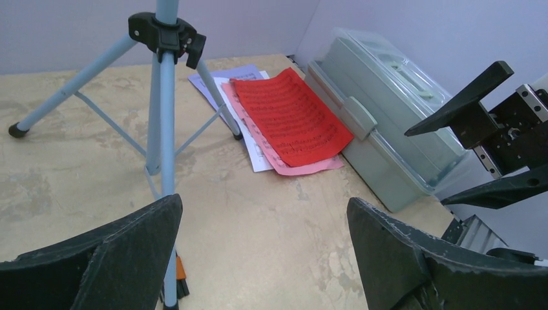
1. Estimate how far from the lens the point at column 512, row 183 is. Measure in cm.
About 28.2 centimeters.
2. Determine whether the point at column 509, row 152 is located at a distance greater than 70 centimeters from the camera.
No.
3. How much distance separates the camera from the point at column 534, row 32? Measure in cm.
About 54.5 centimeters.
